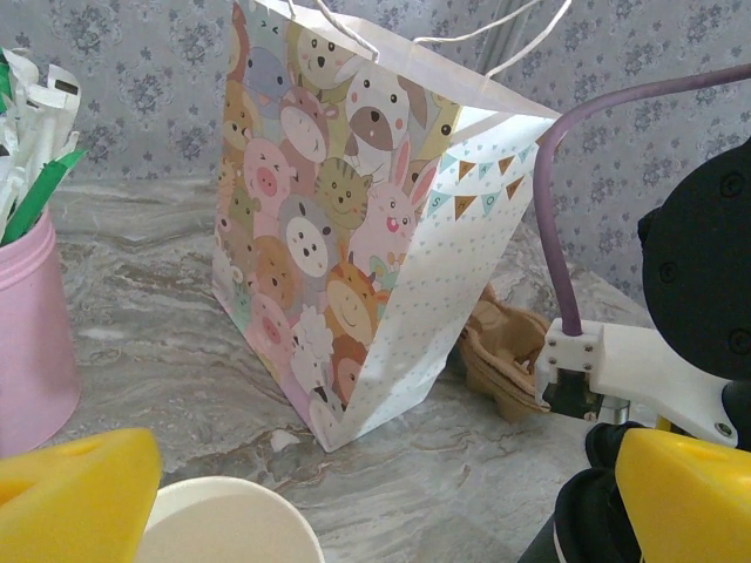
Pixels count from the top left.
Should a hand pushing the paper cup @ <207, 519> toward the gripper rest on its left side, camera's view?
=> yes
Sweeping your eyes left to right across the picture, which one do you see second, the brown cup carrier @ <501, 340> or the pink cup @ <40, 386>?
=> the brown cup carrier
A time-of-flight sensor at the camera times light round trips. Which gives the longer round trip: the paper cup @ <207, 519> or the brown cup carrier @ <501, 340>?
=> the brown cup carrier
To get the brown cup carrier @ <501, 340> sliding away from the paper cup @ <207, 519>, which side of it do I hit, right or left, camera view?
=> left
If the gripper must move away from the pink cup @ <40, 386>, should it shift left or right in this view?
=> right
